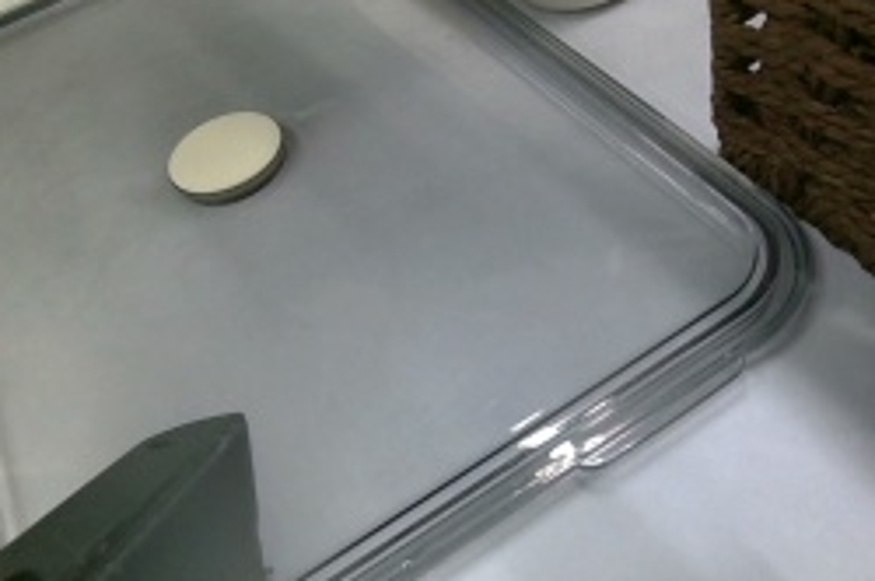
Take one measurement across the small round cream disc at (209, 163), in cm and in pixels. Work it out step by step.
Actual size ~ 3.5 cm
Opposite edges: (169, 177), (282, 139)
Apparent size = sqrt((282 - 169)**2 + (177 - 139)**2) = 119 px
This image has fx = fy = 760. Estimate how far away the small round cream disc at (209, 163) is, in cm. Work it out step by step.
Depth = focal length * actual size / apparent size = 760 * 3.5 / 119 = 22.4 cm
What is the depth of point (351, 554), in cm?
15.4
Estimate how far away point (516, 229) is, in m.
0.196
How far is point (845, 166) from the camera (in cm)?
16.0
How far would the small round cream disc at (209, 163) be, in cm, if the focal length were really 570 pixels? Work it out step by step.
Depth = focal length * actual size / apparent size = 570 * 3.5 / 119 = 16.8 cm
